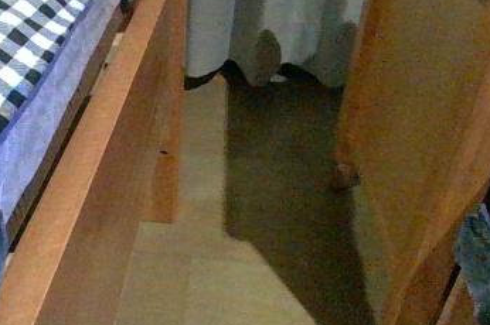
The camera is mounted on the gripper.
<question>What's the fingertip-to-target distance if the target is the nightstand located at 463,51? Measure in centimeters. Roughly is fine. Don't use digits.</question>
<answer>forty-three centimetres</answer>
